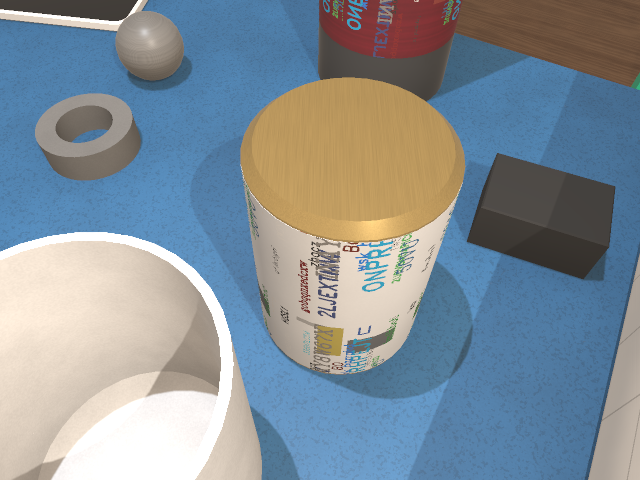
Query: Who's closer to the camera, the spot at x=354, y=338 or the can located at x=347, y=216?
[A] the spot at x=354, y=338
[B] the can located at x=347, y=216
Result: B
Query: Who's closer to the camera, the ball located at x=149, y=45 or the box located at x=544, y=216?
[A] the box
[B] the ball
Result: A
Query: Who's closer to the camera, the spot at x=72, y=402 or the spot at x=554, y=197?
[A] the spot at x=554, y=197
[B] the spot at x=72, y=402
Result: B
